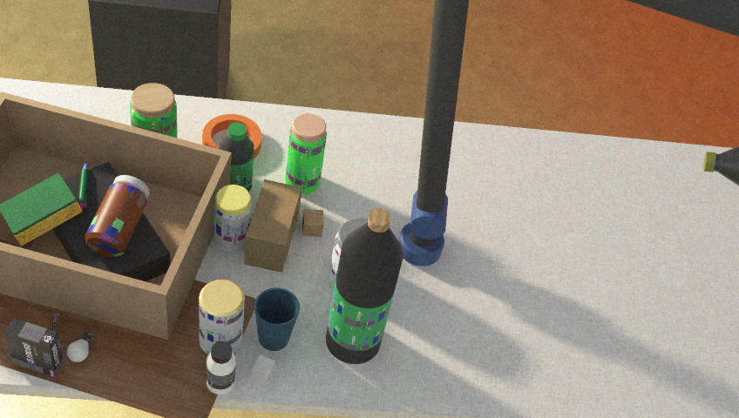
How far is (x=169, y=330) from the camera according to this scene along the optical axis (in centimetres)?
154.9

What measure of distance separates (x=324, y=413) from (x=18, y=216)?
56.2 cm

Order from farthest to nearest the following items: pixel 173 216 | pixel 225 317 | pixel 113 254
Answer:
1. pixel 173 216
2. pixel 113 254
3. pixel 225 317

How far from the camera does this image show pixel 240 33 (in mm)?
3420

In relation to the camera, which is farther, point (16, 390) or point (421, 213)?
point (421, 213)

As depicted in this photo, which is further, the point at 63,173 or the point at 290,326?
the point at 63,173

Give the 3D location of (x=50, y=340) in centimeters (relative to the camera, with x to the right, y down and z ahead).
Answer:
(-45.3, 18.7, 143.0)

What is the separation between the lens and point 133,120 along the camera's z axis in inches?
67.66

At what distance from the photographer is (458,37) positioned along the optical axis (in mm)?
1353

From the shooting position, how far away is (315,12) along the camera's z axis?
3.541m

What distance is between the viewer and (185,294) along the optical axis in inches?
62.75

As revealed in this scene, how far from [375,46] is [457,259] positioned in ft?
6.092

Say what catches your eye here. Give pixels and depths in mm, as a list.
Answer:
- marker (83, 186): 1639 mm
- sponge (39, 209): 1567 mm

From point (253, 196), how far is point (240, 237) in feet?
0.443

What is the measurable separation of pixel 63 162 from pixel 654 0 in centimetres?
102.9

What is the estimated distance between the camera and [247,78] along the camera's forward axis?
3.284 m

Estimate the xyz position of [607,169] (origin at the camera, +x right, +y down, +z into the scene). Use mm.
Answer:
(453, -75, 1916)

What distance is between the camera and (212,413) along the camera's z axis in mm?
2507
